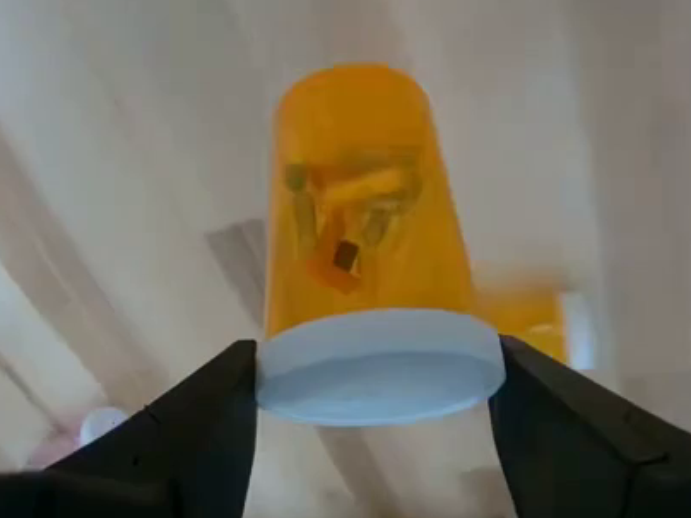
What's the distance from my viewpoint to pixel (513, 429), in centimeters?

9 centimeters

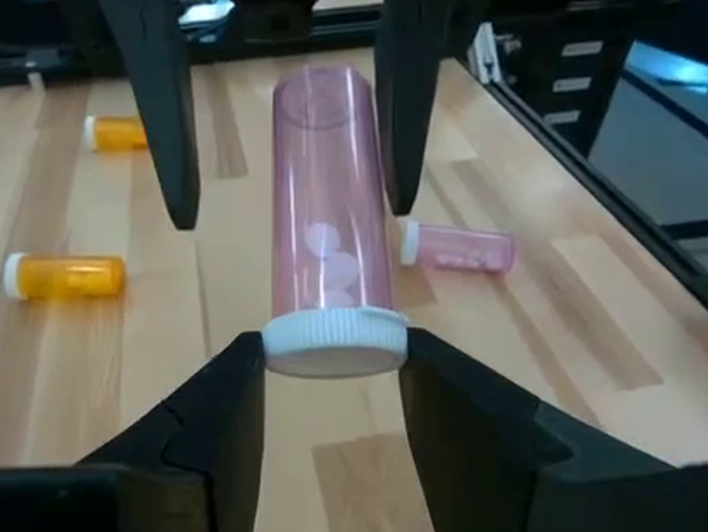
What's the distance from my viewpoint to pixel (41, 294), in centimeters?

31 centimeters

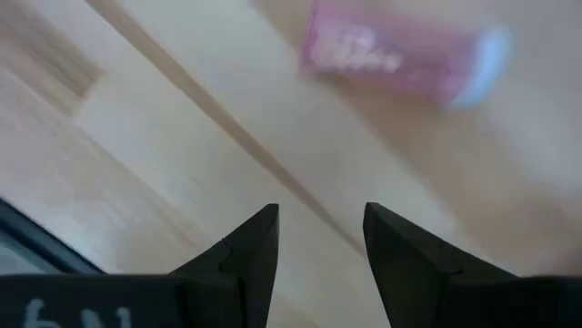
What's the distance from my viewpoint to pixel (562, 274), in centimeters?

14 centimeters

